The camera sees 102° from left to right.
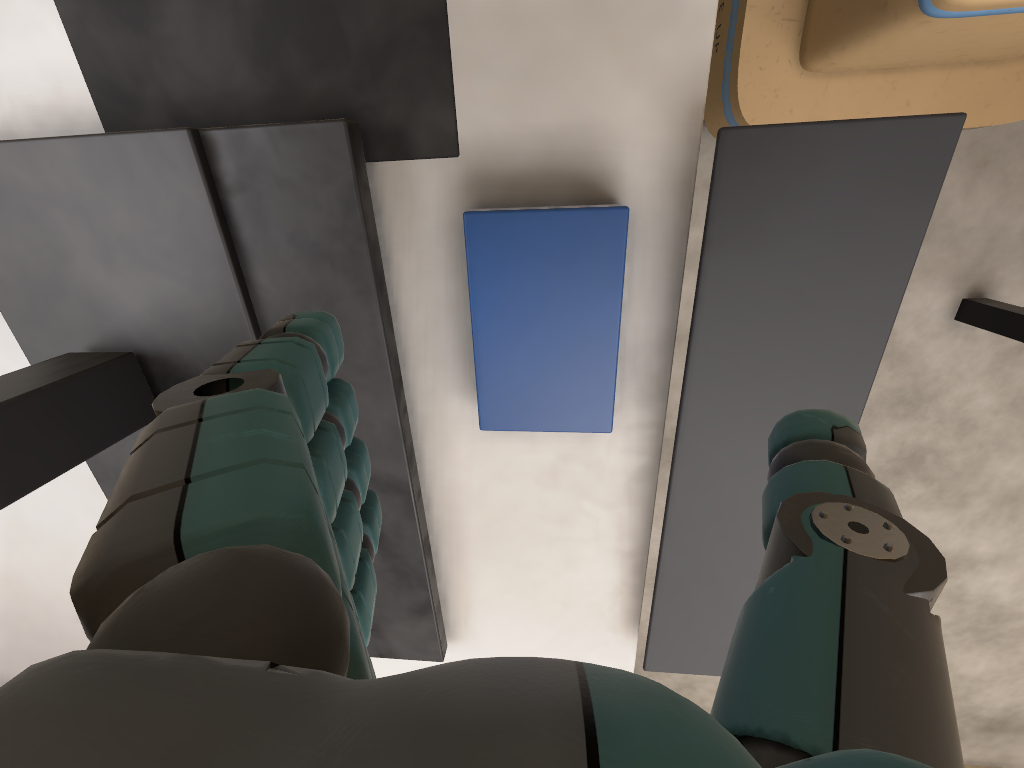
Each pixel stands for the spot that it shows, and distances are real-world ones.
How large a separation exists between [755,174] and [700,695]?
2.035 metres

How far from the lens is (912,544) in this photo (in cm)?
9.5

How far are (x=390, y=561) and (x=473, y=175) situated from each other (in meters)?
0.309

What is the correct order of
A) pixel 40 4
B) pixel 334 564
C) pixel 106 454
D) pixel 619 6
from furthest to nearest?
pixel 106 454
pixel 40 4
pixel 619 6
pixel 334 564

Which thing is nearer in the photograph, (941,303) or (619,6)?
(619,6)

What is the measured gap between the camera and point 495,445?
0.327 meters

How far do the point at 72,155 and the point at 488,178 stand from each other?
234 millimetres

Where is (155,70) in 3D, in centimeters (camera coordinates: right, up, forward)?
(-20.4, 17.9, 23.9)

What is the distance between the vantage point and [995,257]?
90.3cm

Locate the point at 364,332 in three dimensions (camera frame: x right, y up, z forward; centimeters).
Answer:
(-9.6, 3.3, 27.2)

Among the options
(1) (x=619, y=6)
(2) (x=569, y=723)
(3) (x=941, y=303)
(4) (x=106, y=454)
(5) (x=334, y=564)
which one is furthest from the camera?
(3) (x=941, y=303)

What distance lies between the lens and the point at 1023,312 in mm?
833

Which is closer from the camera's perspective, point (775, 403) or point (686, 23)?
point (686, 23)

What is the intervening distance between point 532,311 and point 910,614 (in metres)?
0.200

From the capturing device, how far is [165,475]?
6.1cm

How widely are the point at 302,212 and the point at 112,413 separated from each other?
17.9 cm

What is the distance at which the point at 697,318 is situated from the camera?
0.244 meters

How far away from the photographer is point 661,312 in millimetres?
271

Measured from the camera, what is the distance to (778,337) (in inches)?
9.61

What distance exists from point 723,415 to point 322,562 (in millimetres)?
264

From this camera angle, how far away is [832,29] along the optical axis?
56.0 cm

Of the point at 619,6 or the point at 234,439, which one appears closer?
the point at 234,439

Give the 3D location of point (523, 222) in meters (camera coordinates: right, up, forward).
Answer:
(0.006, 0.088, 0.228)
